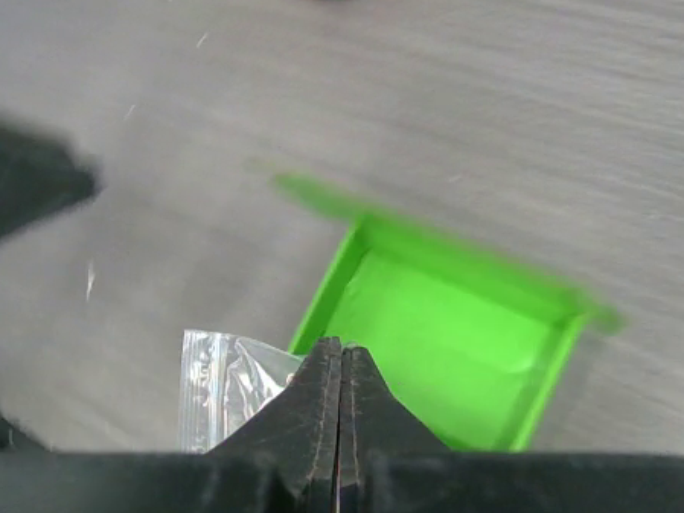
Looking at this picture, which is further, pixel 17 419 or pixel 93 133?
pixel 93 133

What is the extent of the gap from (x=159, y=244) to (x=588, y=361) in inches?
10.36

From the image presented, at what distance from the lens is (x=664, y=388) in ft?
0.896

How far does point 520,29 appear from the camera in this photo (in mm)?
360

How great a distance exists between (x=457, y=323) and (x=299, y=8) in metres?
0.246

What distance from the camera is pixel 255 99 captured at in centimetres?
40.0

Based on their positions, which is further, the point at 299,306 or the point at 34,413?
the point at 34,413

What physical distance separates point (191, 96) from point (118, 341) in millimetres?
173

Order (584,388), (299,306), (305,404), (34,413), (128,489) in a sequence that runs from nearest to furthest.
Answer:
1. (128,489)
2. (305,404)
3. (584,388)
4. (299,306)
5. (34,413)

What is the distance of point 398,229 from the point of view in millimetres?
339

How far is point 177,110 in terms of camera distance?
41.7cm

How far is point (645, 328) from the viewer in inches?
11.20

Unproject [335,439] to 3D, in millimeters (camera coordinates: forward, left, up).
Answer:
(86, 1, -27)

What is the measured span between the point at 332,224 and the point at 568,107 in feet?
0.486

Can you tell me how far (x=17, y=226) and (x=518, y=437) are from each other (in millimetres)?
220

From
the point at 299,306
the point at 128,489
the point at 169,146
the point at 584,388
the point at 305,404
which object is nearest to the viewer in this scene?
the point at 128,489

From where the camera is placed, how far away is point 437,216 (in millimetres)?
335

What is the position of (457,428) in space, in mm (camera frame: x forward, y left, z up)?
(292, -58, -86)

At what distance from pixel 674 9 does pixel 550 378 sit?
225mm

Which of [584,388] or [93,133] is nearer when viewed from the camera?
[584,388]

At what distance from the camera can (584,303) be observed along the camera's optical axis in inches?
11.65

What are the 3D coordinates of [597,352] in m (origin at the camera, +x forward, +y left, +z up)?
(0.287, -0.125, -0.047)

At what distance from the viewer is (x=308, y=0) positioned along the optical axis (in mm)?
415
